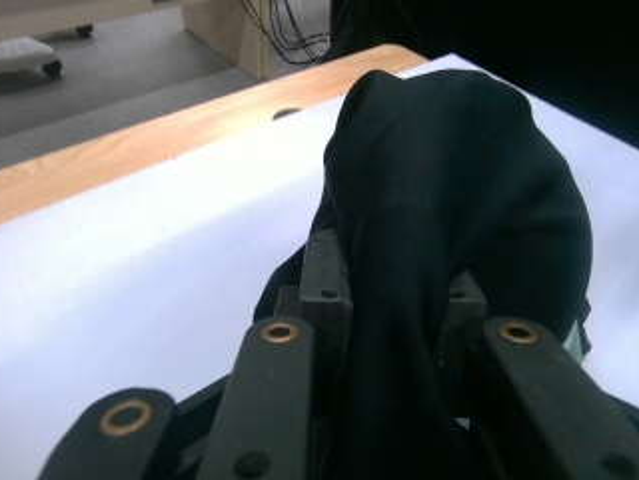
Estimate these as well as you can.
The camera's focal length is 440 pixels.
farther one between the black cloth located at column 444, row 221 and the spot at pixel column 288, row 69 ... spot at pixel column 288, row 69
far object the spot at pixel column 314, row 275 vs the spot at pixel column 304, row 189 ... spot at pixel column 304, row 189
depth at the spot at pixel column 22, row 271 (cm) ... 29.3
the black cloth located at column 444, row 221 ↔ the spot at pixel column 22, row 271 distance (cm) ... 30.4
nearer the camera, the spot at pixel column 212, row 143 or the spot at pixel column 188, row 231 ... spot at pixel column 188, row 231
